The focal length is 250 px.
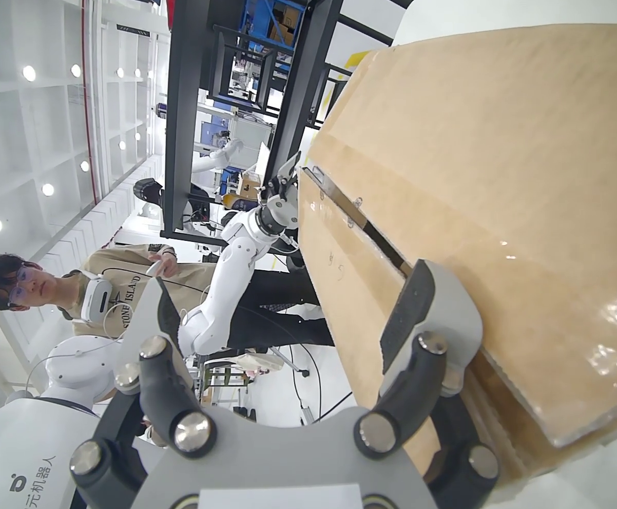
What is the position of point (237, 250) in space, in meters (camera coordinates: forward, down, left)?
(0.525, -0.001, 0.155)

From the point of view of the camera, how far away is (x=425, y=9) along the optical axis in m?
0.403

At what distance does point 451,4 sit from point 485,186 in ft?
1.529

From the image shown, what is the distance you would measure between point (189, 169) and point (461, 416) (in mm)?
1027

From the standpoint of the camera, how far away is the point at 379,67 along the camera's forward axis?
0.676ft

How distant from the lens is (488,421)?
0.081 meters

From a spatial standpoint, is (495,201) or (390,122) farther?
(390,122)

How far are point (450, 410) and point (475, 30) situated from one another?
458 millimetres

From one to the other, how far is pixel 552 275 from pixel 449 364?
0.132 feet

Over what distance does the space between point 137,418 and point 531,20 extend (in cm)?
45.8

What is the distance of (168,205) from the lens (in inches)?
29.17

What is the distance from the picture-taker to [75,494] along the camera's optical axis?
0.246 metres

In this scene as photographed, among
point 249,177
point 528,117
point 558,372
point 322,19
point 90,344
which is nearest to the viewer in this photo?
point 558,372

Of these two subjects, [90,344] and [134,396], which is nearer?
[134,396]

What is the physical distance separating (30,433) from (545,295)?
1.779 feet

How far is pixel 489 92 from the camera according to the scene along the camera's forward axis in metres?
0.105

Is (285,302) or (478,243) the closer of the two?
(478,243)

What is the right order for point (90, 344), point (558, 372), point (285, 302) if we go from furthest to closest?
point (285, 302)
point (90, 344)
point (558, 372)

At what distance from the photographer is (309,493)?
0.045 m

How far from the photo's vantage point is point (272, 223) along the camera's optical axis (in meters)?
0.464

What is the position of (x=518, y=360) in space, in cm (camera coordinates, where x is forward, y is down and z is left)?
(7.5, 3.3, -6.4)

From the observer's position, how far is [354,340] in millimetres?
185

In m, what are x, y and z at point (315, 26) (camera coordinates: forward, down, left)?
(0.626, -0.610, -0.020)
